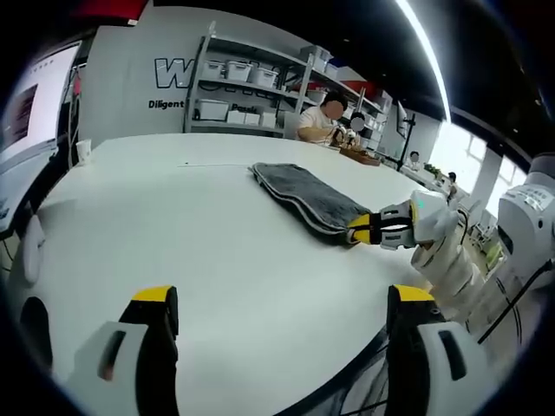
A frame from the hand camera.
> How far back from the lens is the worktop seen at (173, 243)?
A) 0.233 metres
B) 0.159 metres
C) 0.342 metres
A)
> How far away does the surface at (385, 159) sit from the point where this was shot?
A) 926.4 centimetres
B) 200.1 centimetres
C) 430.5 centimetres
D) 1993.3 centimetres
B)
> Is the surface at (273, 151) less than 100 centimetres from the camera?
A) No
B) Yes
B)
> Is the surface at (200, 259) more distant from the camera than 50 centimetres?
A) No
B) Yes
A)
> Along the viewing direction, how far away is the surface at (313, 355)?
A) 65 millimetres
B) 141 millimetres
B)
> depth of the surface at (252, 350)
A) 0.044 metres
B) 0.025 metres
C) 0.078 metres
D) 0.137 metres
D)
